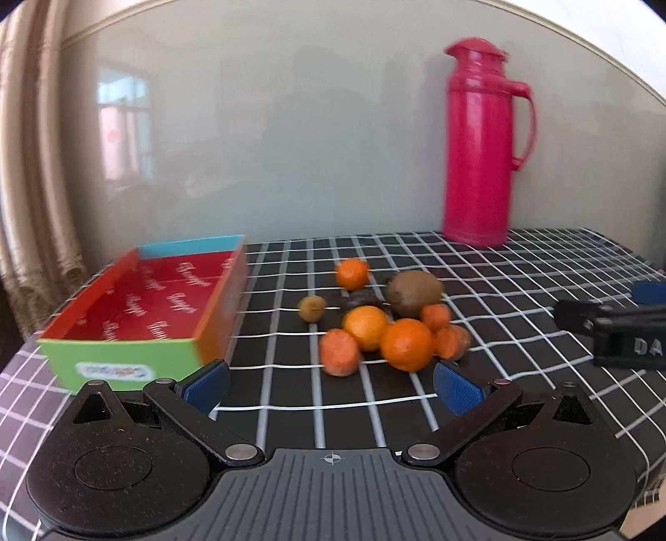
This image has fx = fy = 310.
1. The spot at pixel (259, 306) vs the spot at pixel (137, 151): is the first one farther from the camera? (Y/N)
N.
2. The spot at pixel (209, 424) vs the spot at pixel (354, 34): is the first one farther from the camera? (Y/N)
N.
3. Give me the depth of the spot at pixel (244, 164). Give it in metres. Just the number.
0.529
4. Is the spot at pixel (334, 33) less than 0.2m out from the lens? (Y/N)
N.
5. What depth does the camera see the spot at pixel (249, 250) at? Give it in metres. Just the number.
0.518
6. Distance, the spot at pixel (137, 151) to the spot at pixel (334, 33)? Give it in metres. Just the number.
0.440
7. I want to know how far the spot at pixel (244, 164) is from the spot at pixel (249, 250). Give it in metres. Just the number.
0.166
